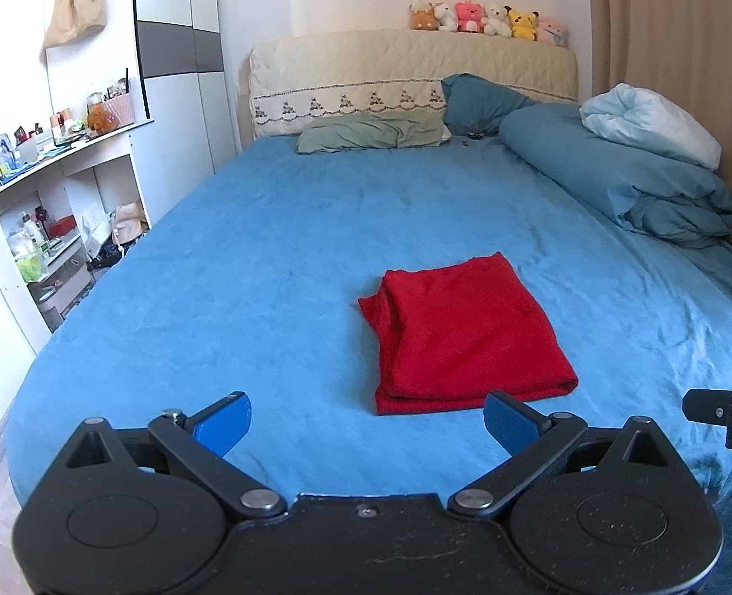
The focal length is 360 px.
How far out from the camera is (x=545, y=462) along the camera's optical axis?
7.0 cm

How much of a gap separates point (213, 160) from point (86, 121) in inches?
30.78

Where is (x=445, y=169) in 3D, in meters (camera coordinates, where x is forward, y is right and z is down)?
(1.100, 0.254, -0.413)

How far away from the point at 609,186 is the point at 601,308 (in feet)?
1.349

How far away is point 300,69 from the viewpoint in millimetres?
1624

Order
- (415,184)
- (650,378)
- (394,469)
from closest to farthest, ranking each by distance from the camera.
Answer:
(394,469) → (650,378) → (415,184)

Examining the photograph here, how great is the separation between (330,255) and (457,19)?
1781mm

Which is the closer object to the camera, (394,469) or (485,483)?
(485,483)

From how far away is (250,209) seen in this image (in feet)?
2.866

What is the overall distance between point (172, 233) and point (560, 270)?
0.835 m

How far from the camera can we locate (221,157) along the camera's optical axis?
1.724 m

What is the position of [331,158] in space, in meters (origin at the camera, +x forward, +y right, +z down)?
(1.314, -0.133, -0.532)

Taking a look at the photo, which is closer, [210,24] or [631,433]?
[631,433]

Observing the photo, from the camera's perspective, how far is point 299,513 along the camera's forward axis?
5.9cm

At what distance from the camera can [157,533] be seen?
0.046m

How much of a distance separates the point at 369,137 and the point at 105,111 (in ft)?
3.435

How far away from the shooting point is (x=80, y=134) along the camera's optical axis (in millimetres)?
845

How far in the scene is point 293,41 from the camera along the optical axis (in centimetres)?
155.9

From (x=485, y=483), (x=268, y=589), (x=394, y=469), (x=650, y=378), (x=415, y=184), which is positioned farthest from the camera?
(x=415, y=184)

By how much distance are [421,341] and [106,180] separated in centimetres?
144.3

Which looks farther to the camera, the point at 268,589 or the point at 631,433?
the point at 631,433

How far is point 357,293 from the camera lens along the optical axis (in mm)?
493

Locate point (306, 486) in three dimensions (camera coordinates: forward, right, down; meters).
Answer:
(0.242, -0.045, 0.141)
